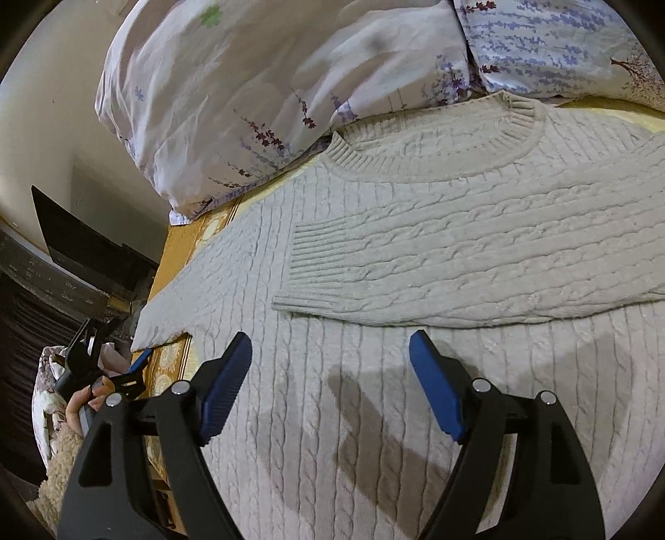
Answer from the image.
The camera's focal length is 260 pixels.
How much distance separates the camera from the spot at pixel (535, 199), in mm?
124 millimetres

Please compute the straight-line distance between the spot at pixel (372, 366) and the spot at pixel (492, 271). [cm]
9.3 centimetres

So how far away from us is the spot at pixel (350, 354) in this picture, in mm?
159 millimetres

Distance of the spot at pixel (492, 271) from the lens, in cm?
12.8 centimetres

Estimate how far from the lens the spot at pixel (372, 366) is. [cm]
14.8 centimetres

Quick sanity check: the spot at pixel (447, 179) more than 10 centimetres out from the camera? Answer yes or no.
Yes

